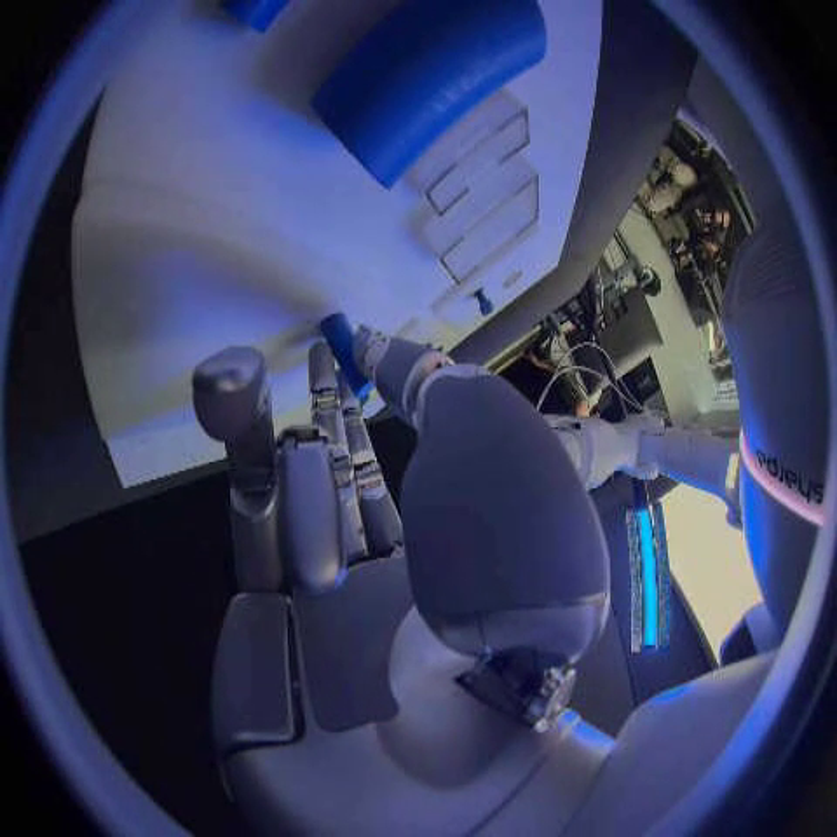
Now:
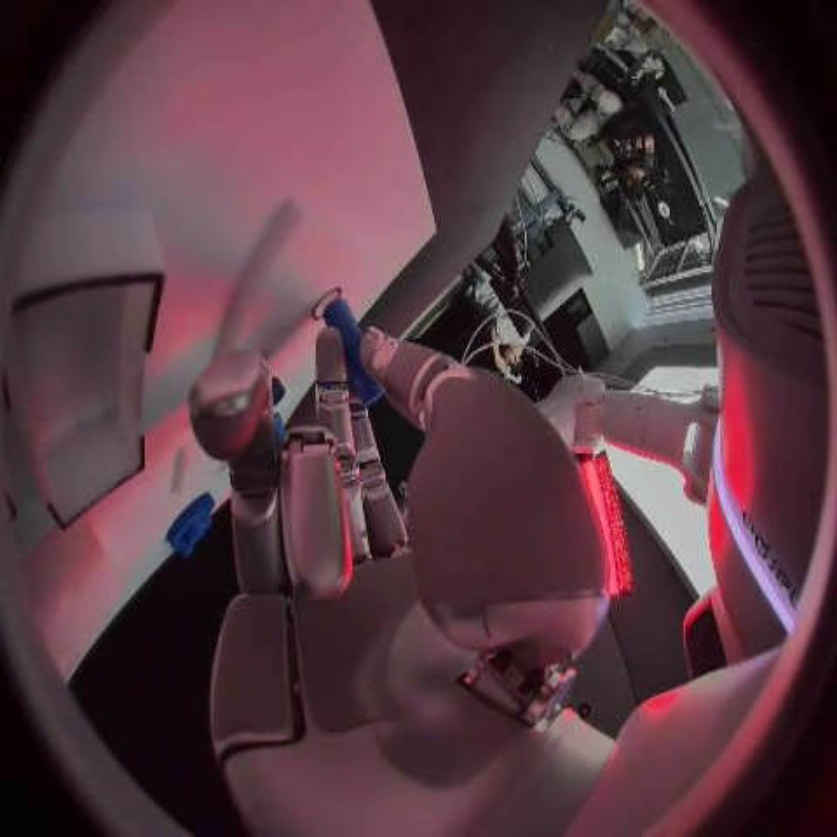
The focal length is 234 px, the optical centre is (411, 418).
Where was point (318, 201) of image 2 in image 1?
[538, 226]
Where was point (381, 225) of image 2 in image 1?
[543, 249]
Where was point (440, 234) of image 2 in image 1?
[556, 270]
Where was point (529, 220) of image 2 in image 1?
[607, 284]
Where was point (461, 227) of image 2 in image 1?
[566, 270]
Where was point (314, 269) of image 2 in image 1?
[519, 256]
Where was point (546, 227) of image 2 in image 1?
[622, 293]
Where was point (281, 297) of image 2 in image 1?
[506, 261]
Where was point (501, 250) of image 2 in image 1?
[584, 302]
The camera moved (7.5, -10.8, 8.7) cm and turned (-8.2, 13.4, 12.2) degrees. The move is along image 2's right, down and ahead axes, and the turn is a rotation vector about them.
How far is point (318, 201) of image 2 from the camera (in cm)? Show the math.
Same point in image 1: (538, 226)
Lens distortion: too large to triangulate
Depth by eye ≈ 7.0 cm
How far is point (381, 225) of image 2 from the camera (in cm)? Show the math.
Same point in image 1: (543, 249)
Lens distortion: too large to triangulate
Depth by eye ≈ 11.8 cm
